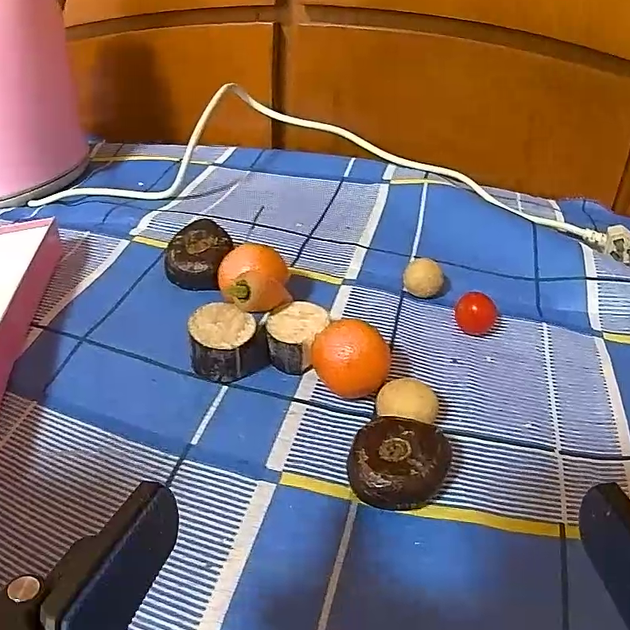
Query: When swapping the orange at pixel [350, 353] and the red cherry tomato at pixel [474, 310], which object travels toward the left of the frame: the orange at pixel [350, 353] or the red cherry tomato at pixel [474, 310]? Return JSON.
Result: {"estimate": "the red cherry tomato"}
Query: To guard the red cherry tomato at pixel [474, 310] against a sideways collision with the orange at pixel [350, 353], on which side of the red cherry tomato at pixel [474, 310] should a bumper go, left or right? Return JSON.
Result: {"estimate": "left"}
